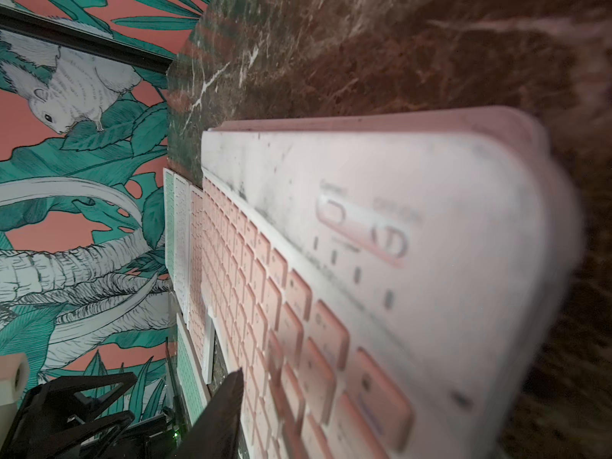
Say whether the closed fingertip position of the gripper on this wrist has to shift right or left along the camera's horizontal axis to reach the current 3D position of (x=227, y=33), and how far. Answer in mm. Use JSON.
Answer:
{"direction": "left", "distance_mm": 78}

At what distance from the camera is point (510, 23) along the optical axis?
0.257ft

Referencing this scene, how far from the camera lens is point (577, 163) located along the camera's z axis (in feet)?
0.222

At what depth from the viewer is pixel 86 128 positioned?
578 millimetres

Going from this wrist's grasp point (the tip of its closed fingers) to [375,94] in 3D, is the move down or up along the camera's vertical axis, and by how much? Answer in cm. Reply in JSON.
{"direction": "up", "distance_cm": 10.9}

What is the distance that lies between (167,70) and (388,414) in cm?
72.1

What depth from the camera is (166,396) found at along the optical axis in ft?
2.581

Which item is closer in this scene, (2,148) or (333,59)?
(333,59)

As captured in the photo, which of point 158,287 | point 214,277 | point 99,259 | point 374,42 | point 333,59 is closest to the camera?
point 374,42

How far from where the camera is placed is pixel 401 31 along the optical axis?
10.6 centimetres

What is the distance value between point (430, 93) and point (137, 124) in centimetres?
73.7

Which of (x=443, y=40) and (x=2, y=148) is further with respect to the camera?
(x=2, y=148)

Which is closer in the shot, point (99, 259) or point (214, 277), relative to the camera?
point (214, 277)

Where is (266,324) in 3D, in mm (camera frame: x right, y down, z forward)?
(-20, 43, 123)

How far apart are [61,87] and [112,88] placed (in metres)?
0.092

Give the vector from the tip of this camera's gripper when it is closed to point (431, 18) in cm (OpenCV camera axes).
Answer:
(4.8, -12.4, 0.3)

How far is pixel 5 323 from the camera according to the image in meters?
0.561

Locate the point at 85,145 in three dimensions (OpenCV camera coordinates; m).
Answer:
(-0.516, -0.183, 0.582)

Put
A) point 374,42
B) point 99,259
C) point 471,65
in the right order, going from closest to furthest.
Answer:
point 471,65 < point 374,42 < point 99,259

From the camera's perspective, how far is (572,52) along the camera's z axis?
0.224ft

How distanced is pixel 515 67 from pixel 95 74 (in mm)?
779

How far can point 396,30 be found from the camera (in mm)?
108

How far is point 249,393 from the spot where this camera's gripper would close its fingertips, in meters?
0.058

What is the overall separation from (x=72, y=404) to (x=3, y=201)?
0.513 m

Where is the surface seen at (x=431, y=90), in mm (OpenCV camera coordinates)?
(45, -47, 97)

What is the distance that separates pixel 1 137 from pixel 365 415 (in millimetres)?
807

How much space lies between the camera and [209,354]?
1.116 ft
